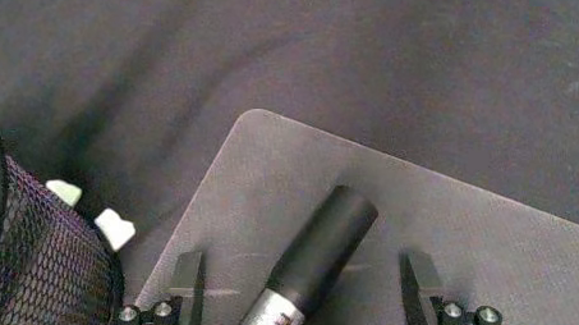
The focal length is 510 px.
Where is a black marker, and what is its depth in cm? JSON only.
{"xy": [304, 274], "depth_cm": 16.9}
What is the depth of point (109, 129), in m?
0.219
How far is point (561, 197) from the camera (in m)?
0.199
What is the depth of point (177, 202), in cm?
20.0
